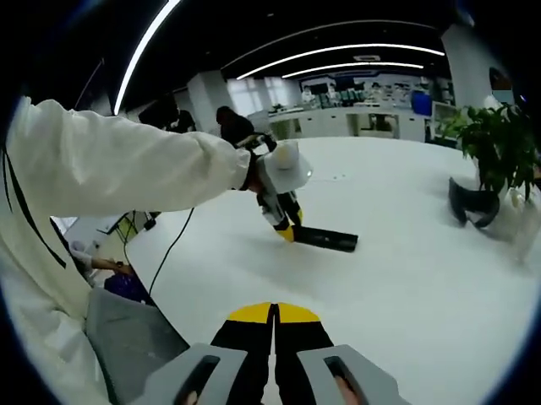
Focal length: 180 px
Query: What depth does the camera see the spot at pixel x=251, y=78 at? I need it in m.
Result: 3.757 m.
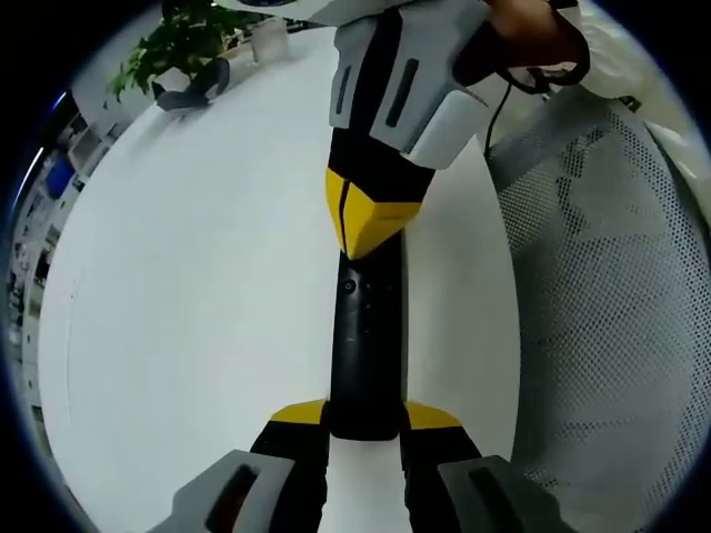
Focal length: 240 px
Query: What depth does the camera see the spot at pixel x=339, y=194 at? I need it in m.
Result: 0.107 m.
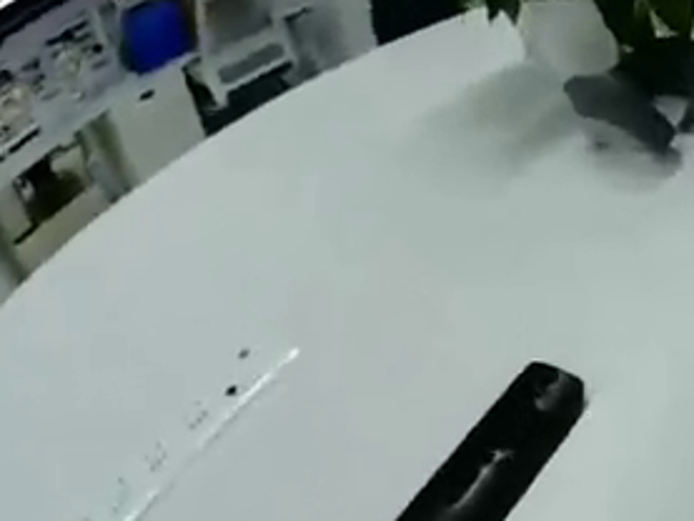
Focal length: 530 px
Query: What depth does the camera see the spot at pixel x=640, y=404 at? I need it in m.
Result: 0.236 m.
